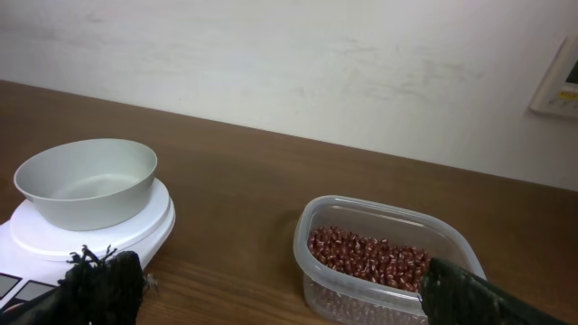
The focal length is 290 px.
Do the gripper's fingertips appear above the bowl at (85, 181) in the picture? No.
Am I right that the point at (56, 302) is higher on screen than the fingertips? No.
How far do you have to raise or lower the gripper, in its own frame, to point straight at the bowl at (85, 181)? In the end effector's frame, the vertical correction needed to align with the bowl at (85, 181) is 8.7 cm down.
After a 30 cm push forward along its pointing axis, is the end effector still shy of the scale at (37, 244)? No.
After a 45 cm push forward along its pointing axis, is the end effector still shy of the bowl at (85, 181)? No.
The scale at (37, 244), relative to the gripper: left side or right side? Left, no doubt.
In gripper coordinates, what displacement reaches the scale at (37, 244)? Go 22.5 cm to the left, 10.5 cm down and 13.4 cm forward.
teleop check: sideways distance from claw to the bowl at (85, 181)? 23.2 cm to the left, more or less.
